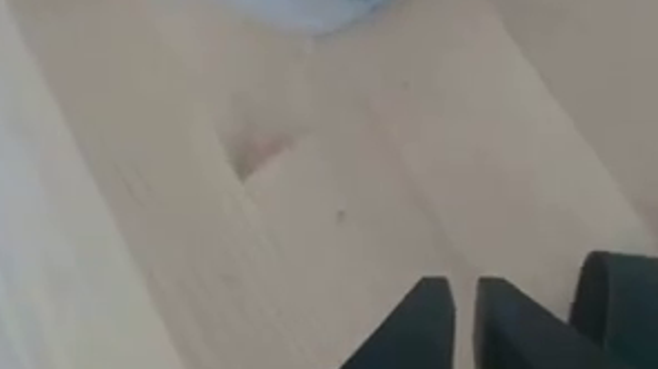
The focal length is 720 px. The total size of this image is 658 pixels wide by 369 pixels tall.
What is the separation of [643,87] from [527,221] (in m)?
0.048

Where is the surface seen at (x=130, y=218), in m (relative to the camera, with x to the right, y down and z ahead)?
(-0.066, 0.012, 0.249)

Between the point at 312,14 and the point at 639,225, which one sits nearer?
the point at 639,225

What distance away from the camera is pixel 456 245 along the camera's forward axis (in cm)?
20.6

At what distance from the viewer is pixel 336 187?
0.223 meters

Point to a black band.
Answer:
[625,305]

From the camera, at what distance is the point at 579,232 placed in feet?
0.637

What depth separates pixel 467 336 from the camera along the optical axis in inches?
7.91

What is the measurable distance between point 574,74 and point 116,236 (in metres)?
0.156

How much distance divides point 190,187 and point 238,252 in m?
0.028

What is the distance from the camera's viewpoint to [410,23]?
0.222 m

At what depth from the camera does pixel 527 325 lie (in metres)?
0.086

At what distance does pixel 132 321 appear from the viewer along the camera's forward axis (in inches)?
9.54

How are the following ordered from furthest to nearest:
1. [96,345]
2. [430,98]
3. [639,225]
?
[96,345], [430,98], [639,225]

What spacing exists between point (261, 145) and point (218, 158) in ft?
0.051

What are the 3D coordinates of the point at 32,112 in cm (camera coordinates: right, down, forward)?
(-10.6, -2.6, 27.1)

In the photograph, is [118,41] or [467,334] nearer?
[467,334]

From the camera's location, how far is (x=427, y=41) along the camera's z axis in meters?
0.219
